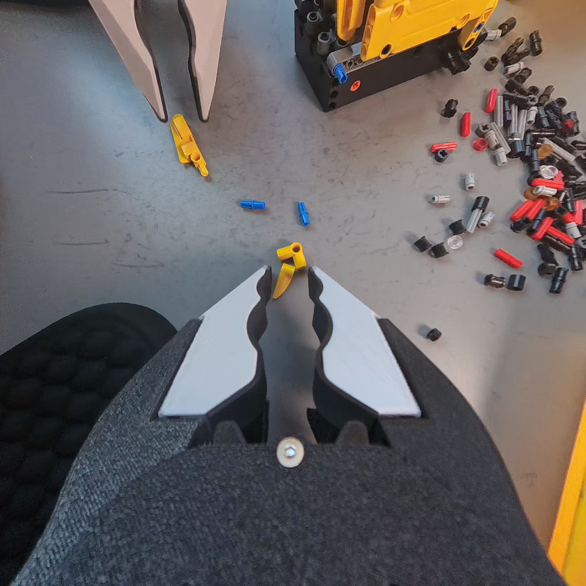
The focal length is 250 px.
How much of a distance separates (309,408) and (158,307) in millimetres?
113

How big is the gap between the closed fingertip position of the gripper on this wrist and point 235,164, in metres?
0.085

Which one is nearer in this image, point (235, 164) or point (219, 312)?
point (219, 312)

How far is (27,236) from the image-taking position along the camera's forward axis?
0.164 metres

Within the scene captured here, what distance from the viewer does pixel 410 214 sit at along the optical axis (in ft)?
0.530

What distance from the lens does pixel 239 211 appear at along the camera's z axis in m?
0.165

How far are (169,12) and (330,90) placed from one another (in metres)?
0.151

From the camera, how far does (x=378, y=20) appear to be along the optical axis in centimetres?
12.0

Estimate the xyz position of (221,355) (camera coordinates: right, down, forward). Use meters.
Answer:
(-0.023, 0.020, 0.079)

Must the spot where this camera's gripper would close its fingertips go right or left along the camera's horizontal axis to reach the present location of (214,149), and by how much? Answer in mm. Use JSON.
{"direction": "left", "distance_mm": 55}

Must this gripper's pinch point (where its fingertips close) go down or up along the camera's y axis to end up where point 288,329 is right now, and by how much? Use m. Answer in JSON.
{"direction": "down", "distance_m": 0.037}

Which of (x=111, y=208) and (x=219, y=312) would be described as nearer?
(x=219, y=312)

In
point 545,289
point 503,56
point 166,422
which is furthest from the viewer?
point 503,56

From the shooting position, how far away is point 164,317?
0.508 feet

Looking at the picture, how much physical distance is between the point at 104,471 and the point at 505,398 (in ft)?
0.621

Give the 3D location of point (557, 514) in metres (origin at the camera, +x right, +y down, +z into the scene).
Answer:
(0.141, 0.118, 0.131)

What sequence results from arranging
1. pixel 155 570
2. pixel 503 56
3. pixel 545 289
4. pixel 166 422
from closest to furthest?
pixel 155 570, pixel 166 422, pixel 545 289, pixel 503 56

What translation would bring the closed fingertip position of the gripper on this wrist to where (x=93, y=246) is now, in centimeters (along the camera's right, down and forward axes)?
(-13.2, -1.6, 1.0)

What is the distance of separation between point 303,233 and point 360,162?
0.064m

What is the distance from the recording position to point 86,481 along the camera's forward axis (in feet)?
0.165

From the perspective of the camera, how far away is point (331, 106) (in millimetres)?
170

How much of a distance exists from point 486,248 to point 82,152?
28.1cm

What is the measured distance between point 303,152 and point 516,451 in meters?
0.223

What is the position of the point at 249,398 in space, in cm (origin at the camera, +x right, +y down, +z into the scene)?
(-1.2, 3.0, 6.9)

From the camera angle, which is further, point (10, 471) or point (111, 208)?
point (111, 208)

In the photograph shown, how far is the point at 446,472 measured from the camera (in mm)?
52

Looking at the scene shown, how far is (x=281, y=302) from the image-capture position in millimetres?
155
